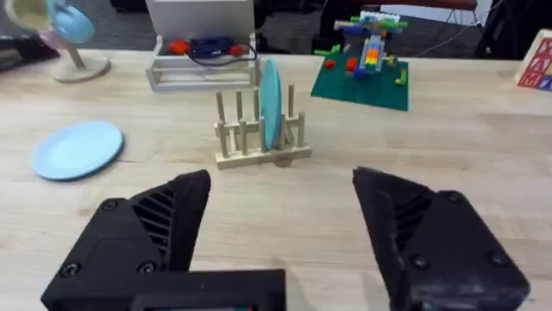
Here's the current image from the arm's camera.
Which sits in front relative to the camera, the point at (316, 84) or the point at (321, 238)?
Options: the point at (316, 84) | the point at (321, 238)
the point at (321, 238)
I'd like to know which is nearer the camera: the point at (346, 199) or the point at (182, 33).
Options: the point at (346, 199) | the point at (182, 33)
the point at (346, 199)
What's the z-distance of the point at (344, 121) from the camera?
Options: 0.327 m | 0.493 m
0.493 m
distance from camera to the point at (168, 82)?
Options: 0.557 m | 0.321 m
0.557 m
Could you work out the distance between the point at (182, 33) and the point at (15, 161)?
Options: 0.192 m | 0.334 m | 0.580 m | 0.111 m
0.334 m
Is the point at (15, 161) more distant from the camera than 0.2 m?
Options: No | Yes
Yes
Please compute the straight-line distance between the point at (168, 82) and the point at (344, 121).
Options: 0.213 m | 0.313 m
0.313 m
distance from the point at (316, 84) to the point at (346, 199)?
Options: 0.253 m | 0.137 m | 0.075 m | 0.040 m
0.253 m
